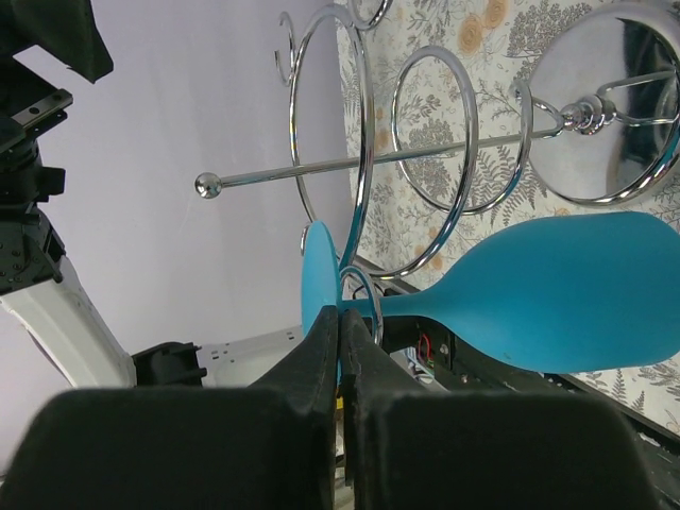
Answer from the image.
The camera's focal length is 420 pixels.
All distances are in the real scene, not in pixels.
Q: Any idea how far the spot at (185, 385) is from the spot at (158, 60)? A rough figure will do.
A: About 56 centimetres.
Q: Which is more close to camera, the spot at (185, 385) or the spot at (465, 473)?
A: The spot at (465, 473) is nearer the lens.
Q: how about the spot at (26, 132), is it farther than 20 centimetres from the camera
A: yes
